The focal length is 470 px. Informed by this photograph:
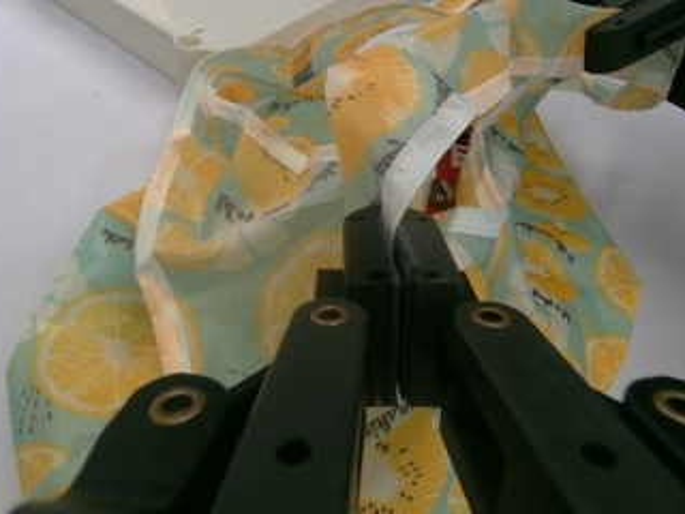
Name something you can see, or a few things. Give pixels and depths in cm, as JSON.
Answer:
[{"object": "pale straps", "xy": [435, 133], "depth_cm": 12.3}]

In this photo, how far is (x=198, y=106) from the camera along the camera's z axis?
19.7 cm

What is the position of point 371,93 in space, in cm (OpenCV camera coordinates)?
(0.8, -4.7, 13.4)

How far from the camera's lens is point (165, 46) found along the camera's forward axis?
0.913ft

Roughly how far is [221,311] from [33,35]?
26.0 centimetres

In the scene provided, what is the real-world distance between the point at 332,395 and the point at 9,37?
13.78 inches

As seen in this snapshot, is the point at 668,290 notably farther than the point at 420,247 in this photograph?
Yes

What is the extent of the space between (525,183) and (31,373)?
25.0 centimetres

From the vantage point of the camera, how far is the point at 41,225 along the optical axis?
223 mm

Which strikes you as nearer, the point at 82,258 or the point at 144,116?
the point at 82,258

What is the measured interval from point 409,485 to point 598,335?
0.408 ft

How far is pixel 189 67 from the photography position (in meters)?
0.267

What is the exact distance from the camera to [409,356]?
0.088m

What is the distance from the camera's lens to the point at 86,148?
10.05 inches

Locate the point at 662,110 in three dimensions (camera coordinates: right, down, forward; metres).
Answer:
(0.288, -0.132, 0.408)

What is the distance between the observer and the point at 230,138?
187 millimetres

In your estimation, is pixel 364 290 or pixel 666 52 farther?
pixel 666 52

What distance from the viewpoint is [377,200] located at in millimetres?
134
